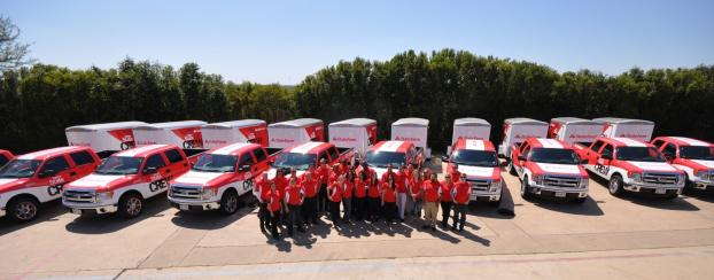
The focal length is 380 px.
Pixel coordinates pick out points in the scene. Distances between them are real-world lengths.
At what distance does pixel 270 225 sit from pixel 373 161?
3947 millimetres

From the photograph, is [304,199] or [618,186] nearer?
[304,199]

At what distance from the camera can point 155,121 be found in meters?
23.4

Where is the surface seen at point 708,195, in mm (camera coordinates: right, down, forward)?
(11929, 1888, 12727)

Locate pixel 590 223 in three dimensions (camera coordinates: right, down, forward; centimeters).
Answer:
(617, 220, 991)

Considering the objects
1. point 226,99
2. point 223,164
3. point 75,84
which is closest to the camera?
point 223,164

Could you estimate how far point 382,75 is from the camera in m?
23.2

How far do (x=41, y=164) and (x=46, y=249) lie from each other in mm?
3583

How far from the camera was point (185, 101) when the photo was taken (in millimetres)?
23812

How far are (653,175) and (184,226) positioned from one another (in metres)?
13.7

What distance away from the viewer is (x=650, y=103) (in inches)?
928

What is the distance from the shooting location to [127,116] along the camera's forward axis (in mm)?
22562

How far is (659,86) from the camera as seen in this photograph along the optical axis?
76.6ft

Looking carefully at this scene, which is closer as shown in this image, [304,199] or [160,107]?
[304,199]

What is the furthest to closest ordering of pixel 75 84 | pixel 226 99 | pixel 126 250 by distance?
pixel 226 99 > pixel 75 84 > pixel 126 250

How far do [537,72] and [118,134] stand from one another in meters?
22.6

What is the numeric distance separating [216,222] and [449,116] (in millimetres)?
16583

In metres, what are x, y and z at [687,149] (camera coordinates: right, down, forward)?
(11.79, 0.35, 13.41)

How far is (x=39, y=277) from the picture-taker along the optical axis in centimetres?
727

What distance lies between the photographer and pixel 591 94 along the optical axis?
2311cm

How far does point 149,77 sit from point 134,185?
14.8 metres

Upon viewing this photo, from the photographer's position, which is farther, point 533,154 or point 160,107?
point 160,107

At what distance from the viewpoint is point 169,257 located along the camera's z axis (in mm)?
8008
